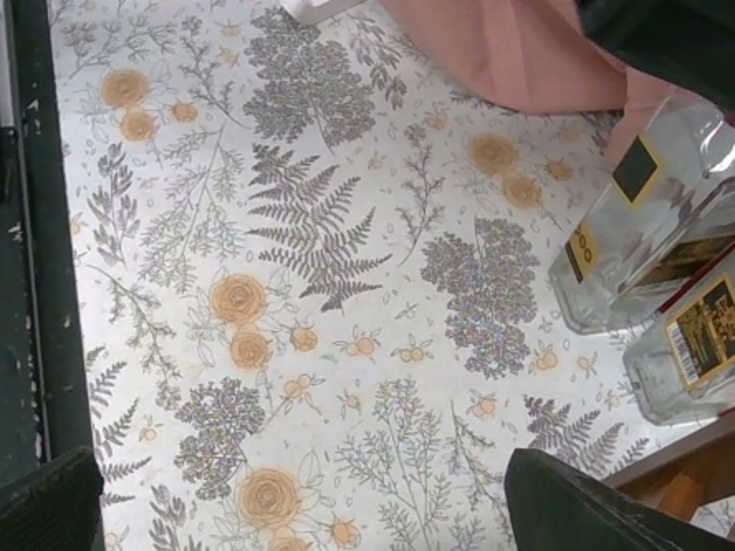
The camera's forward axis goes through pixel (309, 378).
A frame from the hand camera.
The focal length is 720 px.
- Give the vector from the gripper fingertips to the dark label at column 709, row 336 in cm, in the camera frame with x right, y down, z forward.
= 23.2, -4.3, 26.2
